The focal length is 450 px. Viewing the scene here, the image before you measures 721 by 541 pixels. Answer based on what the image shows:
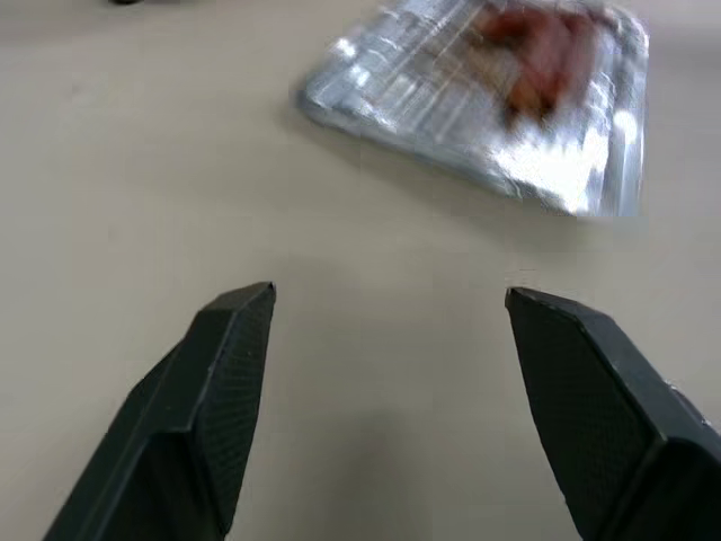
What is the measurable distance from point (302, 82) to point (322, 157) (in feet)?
0.159

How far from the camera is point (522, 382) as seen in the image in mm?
94

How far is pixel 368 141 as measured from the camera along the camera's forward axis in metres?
0.184

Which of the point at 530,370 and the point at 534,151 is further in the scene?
the point at 534,151

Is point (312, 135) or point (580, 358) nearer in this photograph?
point (580, 358)

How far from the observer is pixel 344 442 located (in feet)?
0.292

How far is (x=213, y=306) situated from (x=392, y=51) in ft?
0.624

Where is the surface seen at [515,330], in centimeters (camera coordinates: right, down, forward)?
(3.3, 1.3, 9.4)

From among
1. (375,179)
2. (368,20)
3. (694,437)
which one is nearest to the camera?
(694,437)

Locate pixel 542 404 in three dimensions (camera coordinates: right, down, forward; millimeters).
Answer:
(34, 24, 81)

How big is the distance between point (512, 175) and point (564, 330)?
0.112 meters

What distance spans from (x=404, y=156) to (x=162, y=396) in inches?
5.69

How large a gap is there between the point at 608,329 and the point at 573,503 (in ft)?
0.093

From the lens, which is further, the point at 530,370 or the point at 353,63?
the point at 353,63

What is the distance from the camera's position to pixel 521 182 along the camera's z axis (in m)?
0.171

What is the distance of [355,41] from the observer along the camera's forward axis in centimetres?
22.3

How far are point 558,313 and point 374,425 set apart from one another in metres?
0.044

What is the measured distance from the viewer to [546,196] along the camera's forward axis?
0.170 metres

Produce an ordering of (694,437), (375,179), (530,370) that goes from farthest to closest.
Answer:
(375,179) → (530,370) → (694,437)

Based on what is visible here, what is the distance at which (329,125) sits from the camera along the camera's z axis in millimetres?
186

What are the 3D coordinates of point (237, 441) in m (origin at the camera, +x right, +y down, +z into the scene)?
(-0.019, 0.027, 0.070)

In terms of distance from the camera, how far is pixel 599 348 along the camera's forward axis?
6.7cm

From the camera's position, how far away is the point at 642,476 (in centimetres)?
5.8
